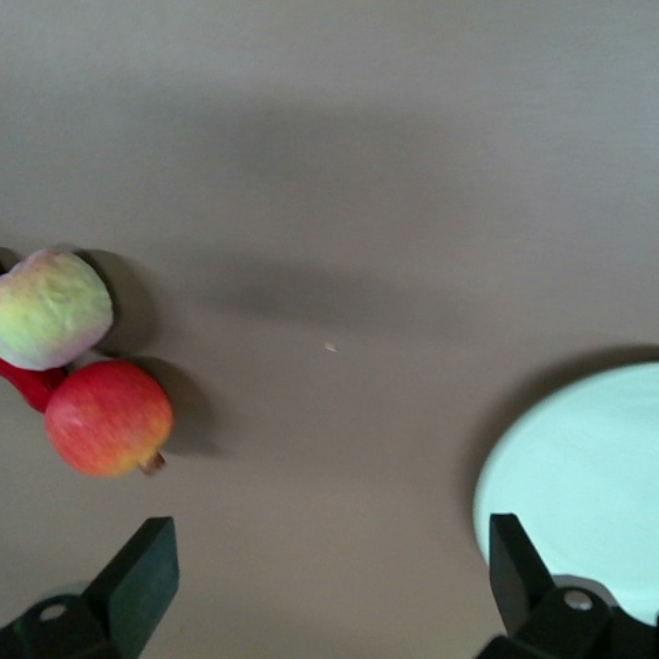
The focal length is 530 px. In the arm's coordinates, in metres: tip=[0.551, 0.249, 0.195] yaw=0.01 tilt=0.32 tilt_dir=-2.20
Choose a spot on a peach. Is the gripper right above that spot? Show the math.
Peach: pixel (41, 309)
Spot straight below the gripper: (406, 317)
Gap right in the image ≈ -0.208 m
Gap up in the image ≈ 0.017 m
Image right, in the arm's axes = (cos(yaw), sin(yaw)) = (cos(0.01), sin(0.01)) = (1.000, 0.010)
Image up, in the arm's axes = (-sin(yaw), cos(yaw)) = (-0.010, 1.000)
Move = gap right × image right + gap up × image up = -0.208 × (1.000, 0.010) + 0.017 × (-0.010, 1.000) = (-0.208, 0.015) m
New position = tip + move = (0.551, 0.249) + (-0.208, 0.015) = (0.343, 0.264) m
Distance to move = √((-0.208)² + 0.015²) = 0.209 m
Lined up (within 0.02 m)? 0.209 ≥ 0.02, so no
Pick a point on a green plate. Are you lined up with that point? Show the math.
Green plate: pixel (654, 493)
Spot straight below the gripper: (406, 317)
Gap right in the image ≈ 0.168 m
Gap up in the image ≈ -0.115 m
Image right, in the arm's axes = (cos(yaw), sin(yaw)) = (cos(0.01), sin(0.01)) = (1.000, 0.010)
Image up, in the arm's axes = (-sin(yaw), cos(yaw)) = (-0.010, 1.000)
Move = gap right × image right + gap up × image up = 0.168 × (1.000, 0.010) + (-0.115) × (-0.010, 1.000) = (0.169, -0.113) m
New position = tip + move = (0.551, 0.249) + (0.169, -0.113) = (0.720, 0.136) m
Distance to move = √(0.169² + (-0.113)²) = 0.203 m
Lined up (within 0.02 m)? 0.203 ≥ 0.02, so no
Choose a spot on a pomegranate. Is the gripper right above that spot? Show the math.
Pomegranate: pixel (109, 416)
Spot straight below the gripper: (406, 317)
Gap right in the image ≈ -0.186 m
Gap up in the image ≈ -0.058 m
Image right, in the arm's axes = (cos(yaw), sin(yaw)) = (cos(0.01), sin(0.01)) = (1.000, 0.010)
Image up, in the arm's axes = (-sin(yaw), cos(yaw)) = (-0.010, 1.000)
Move = gap right × image right + gap up × image up = -0.186 × (1.000, 0.010) + (-0.058) × (-0.010, 1.000) = (-0.185, -0.060) m
New position = tip + move = (0.551, 0.249) + (-0.185, -0.060) = (0.366, 0.189) m
Distance to move = √((-0.185)² + (-0.060)²) = 0.194 m
Lined up (within 0.02 m)? 0.194 ≥ 0.02, so no
